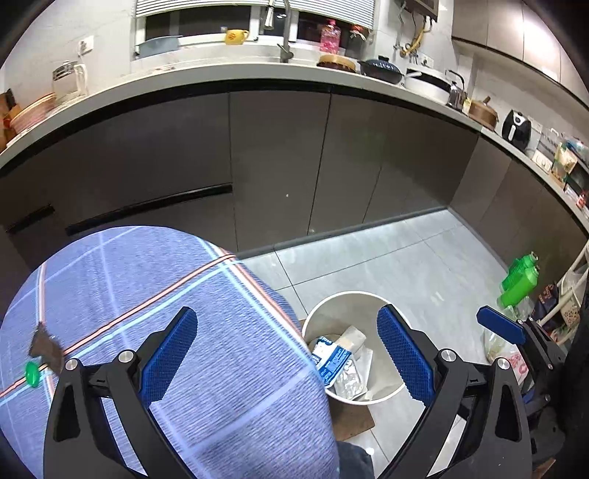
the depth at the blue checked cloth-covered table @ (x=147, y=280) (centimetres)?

Approximately 24 cm.

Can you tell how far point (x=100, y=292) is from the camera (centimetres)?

Its depth is about 22 cm.

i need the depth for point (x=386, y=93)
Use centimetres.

It's roughly 66 cm from the lens.

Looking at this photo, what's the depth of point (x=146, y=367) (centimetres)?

The depth is 6 cm.

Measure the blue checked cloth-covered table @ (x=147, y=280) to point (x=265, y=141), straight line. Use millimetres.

The distance is about 580 mm.

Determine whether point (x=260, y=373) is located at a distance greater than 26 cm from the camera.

nope

